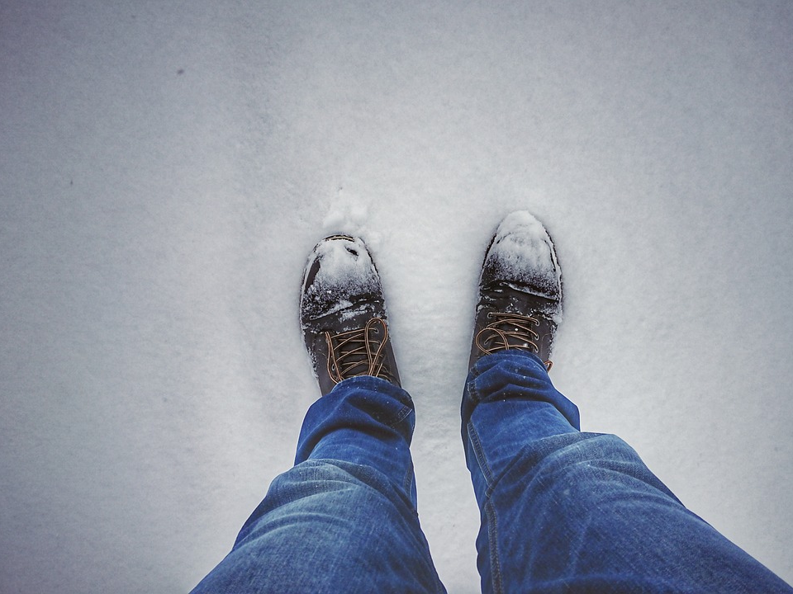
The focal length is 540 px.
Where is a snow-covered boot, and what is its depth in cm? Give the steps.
Position in the image: (345, 315)
Opposite edges: (332, 237), (353, 376)
Span in the image = √((353 − 332)² + (376 − 237)²) = 141 px
Real span ≈ 18.4 cm
Depth = focal length × real span / span in the image = 540 × 18.4 / 141 = 70.5 cm
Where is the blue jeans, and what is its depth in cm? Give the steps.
Position in the image: (515, 491)
Opposite edges: (270, 491), (790, 587)
Span in the image = √((790 − 270)² + (587 − 491)²) = 529 px
Real span ≈ 46.9 cm
Depth = focal length × real span / span in the image = 540 × 46.9 / 529 = 47.9 cm
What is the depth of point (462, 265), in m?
0.718
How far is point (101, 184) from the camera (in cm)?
69.5
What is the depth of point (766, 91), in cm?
70.4
